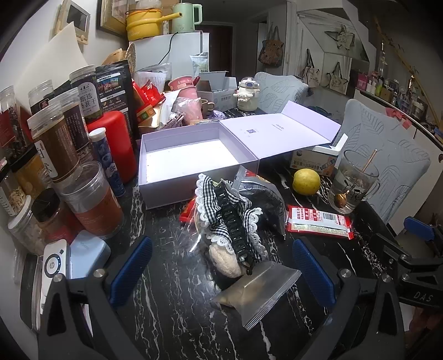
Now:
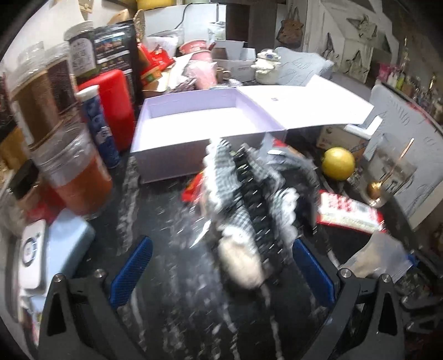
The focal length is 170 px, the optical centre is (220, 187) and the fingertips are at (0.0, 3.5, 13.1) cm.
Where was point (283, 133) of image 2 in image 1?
[256, 163]
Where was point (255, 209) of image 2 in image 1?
[231, 223]
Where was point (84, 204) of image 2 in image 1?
[102, 227]
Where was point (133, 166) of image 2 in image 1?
[137, 195]
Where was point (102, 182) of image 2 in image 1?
[114, 209]
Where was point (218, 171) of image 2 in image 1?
[205, 199]
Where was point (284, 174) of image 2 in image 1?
[253, 197]
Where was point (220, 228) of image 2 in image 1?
[209, 238]
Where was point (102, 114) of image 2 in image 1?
[110, 152]
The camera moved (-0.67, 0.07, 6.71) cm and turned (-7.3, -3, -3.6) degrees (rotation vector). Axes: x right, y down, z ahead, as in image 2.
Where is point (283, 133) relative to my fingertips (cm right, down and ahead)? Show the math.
In image 1: (256, 163)
Lens distortion: too large to triangulate
Depth: about 23.8 cm
Right of the camera: about 9.6 cm
Down from the camera: about -8.1 cm
From the fingertips = (right, down, depth) - fingertips = (9.6, -8.1, 23.8) - (0.0, 3.5, 13.1) = (9.6, -11.6, 10.7) cm
Is that point where the fingertips would close? no
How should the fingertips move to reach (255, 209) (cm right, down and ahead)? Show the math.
In image 1: (231, 223)
Lens distortion: small
Without the rotation = (231, 223) rotated by (7.3, 3, 3.6) degrees = (238, 202)
Disparity in x = 238 - 255 = -17 px
Pixels from centre = 238 - 220 = 18 px
Depth = (focal length * move right - pixels from centre * move ahead) / disparity = (170 * (-0.67) - 18 * 6.71) / (-17) = (-113.9 - 120.78) / (-17) = -234.68 / (-17) = 13.8 cm
Right of the camera = (x - centre x) * depth / focal length = (255 - 220) * 13.8 / 170 = 2.8 cm
Down from the camera = (y - centre y) * depth / focal length = (209 - 187) * 13.8 / 170 = 1.8 cm
From the fingertips = (right, down, depth) - fingertips = (2.8, 1.8, 13.8) - (0.0, 3.5, 13.1) = (2.8, -1.7, 0.7) cm
Is that point where the fingertips would close? maybe
